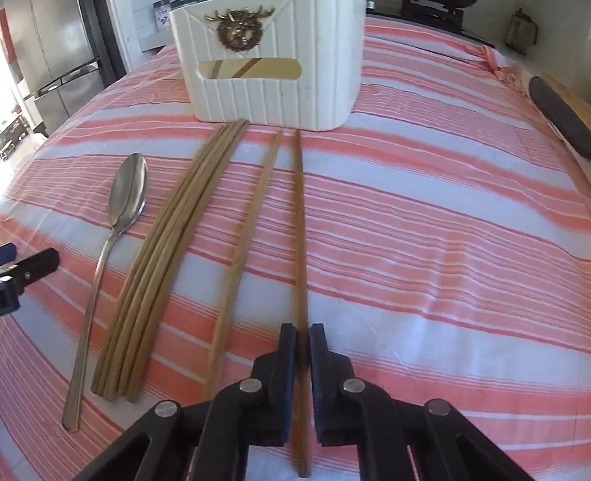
Query: The white utensil holder at [270, 56] or the striped tablecloth at [439, 241]: which one is nearer the camera?
Result: The striped tablecloth
Query: How far is the gold ornament at [239, 27] from where the picture was taken? (in cm) Round it. Don't use digits.
Result: Sixteen centimetres
Query: please estimate depth for the metal spoon at [121, 212]
(in cm) Round it. Don't use digits.
Result: Seventeen centimetres
Query: What is the depth value of the single wooden chopstick at [301, 236]? (in cm) Round it. Don't use digits.
Result: Sixteen centimetres
Query: Please tell me the depth of pixel [483, 113] as seen from the camera. (in cm) Round it. Don't use digits.
Result: Twenty-five centimetres
Query: Compute the depth of pixel [387, 107] in camera coordinates. (in cm) Round it. Don't use digits.
Result: Twenty-five centimetres
Query: What margin of depth does pixel [119, 130] have over pixel [489, 195]? (in cm) Round it. Don't use digits.
Result: Ten centimetres
